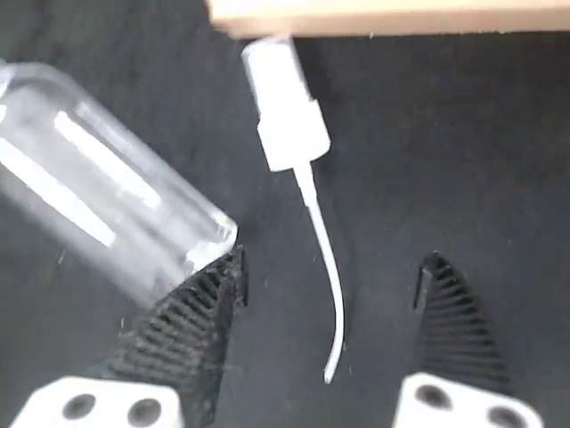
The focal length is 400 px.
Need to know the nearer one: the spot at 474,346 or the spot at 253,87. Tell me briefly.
The spot at 474,346 is nearer.
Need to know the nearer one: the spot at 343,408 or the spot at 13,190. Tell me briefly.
The spot at 13,190 is nearer.
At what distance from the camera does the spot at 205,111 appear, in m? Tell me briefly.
Roughly 0.156 m.
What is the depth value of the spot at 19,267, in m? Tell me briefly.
That's 0.175 m.
